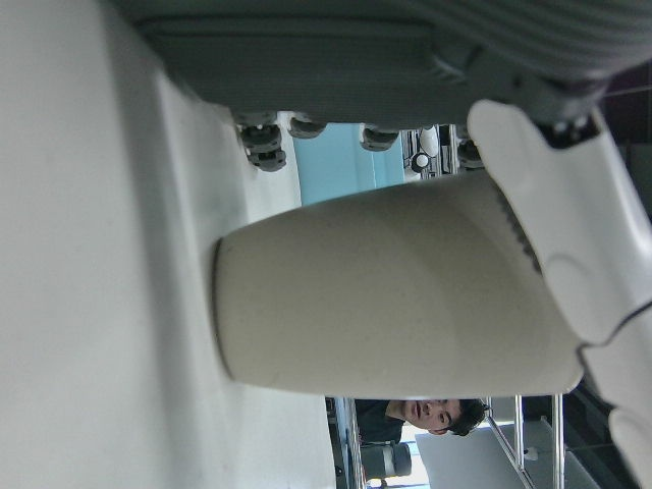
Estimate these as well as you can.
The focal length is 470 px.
distance camera the spot at pixel column 254, row 92
(Unit: inches) Answer: 4.1 in
distance camera the spot at pixel column 423, row 20
(Unit: inches) Answer: 3.2 in
distance camera the spot at pixel column 532, row 384
(Unit: inches) Answer: 5.3 in
distance camera the spot at pixel column 475, row 220
(Unit: inches) Answer: 5.4 in
